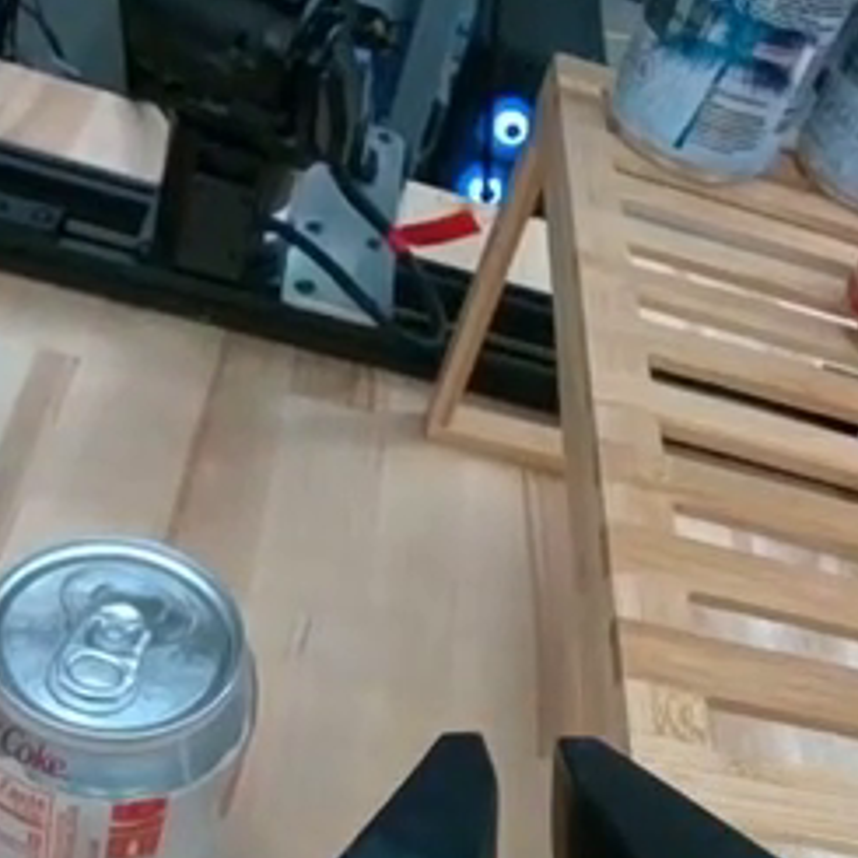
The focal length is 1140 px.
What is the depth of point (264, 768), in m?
0.37
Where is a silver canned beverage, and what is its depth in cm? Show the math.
Pixel: (712, 71)
Edge pixels: (631, 41), (794, 123)
Apparent size = √((794 - 631)² + (123 - 41)²) = 182 px
Physical size ≈ 5.5 cm
Distance from the camera = focal length · physical size / apparent size = 1140 · 5.5 / 182 = 34.5 cm
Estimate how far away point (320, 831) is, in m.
0.36
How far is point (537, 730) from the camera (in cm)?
41.0
